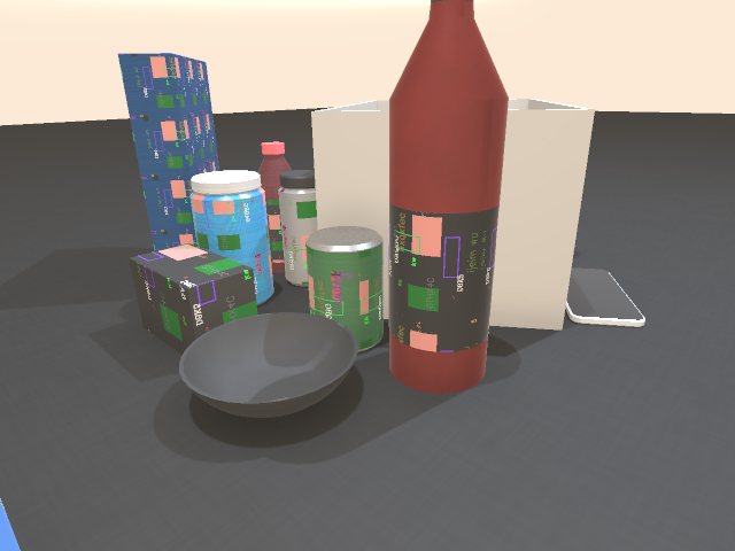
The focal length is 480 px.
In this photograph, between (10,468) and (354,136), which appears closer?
(10,468)

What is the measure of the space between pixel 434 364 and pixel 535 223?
182 millimetres

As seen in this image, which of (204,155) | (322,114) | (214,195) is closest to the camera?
(322,114)

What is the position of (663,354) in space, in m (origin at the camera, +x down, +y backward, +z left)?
(0.075, -0.458, -0.282)

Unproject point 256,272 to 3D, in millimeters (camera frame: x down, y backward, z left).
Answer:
(-3, -554, 128)

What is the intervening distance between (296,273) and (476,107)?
354 mm

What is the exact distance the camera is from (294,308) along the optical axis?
1.857ft

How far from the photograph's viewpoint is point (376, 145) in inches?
18.45

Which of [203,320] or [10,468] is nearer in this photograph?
[10,468]

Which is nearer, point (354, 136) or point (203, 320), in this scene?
point (203, 320)

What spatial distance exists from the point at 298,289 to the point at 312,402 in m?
0.276

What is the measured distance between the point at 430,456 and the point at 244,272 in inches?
9.41

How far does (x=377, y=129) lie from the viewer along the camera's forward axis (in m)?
0.463

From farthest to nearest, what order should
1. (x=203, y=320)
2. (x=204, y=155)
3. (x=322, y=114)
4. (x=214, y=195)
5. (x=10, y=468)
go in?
(x=204, y=155)
(x=214, y=195)
(x=322, y=114)
(x=203, y=320)
(x=10, y=468)

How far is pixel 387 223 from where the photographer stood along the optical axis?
1.625 feet

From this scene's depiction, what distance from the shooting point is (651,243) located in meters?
0.771

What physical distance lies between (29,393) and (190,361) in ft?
0.493

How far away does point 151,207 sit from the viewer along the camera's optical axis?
22.22 inches

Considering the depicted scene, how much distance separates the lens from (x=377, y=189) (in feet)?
1.590

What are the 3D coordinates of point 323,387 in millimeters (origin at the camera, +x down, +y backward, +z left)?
(81, -348, 32)

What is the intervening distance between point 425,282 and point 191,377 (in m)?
0.199

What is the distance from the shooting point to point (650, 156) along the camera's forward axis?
66.07 inches

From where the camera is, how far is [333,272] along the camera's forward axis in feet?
1.423
